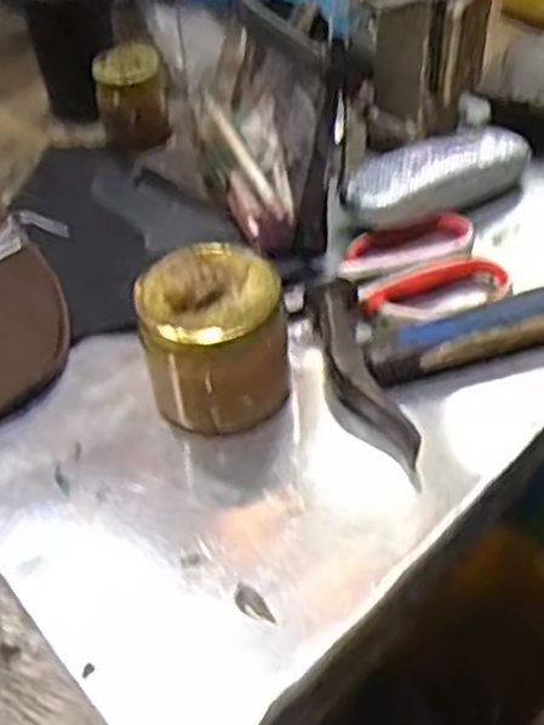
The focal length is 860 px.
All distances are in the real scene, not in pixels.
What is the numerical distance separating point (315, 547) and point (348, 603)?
34mm

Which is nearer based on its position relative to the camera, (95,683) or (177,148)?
(95,683)

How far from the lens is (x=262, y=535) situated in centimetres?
46.7

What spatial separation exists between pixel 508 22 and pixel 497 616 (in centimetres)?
62.5

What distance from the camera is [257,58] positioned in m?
0.62

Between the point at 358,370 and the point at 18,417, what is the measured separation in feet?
0.69

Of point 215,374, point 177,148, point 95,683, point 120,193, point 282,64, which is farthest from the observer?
point 177,148

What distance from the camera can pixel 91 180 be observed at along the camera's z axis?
0.67 metres

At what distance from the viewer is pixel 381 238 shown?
61.6cm

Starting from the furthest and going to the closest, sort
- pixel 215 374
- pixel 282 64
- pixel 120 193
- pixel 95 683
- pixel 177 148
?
pixel 177 148 > pixel 120 193 > pixel 282 64 > pixel 215 374 > pixel 95 683

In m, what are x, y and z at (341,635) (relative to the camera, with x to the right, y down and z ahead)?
(0.033, 0.130, 0.430)

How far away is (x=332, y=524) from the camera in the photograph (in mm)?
472

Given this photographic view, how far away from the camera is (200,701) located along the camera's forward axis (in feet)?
1.36

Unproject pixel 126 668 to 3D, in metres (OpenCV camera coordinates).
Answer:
(-0.070, 0.146, 0.431)

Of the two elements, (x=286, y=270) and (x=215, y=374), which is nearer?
(x=215, y=374)

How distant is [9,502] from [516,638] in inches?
25.24

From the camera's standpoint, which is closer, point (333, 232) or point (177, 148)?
point (333, 232)

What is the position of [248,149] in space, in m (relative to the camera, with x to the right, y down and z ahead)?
(-0.017, -0.158, 0.628)

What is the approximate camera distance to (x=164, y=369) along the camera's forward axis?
0.51m

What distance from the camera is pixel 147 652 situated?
435 mm

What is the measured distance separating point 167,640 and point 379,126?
1.384 feet

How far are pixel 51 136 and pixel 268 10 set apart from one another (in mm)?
260

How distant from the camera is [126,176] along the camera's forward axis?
2.235 feet
